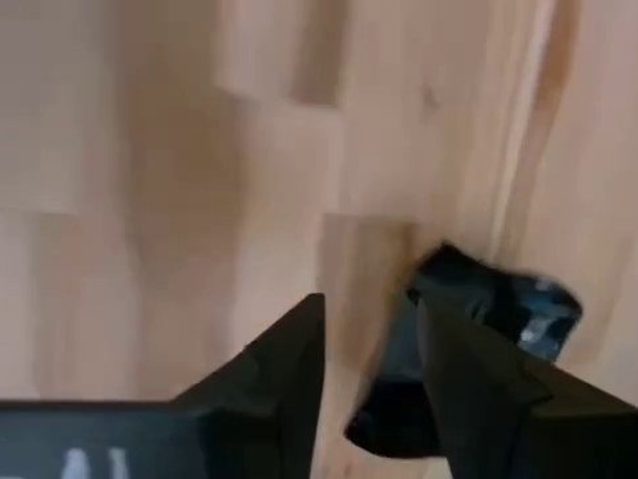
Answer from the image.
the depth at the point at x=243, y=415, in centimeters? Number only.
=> 4.0
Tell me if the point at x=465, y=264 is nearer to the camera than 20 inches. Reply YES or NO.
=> YES.
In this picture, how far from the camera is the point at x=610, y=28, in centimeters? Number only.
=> 18.2
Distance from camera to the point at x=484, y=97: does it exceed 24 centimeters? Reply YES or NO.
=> NO.
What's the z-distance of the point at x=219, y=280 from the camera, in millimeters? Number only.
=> 163
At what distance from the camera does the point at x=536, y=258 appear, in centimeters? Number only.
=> 20.1
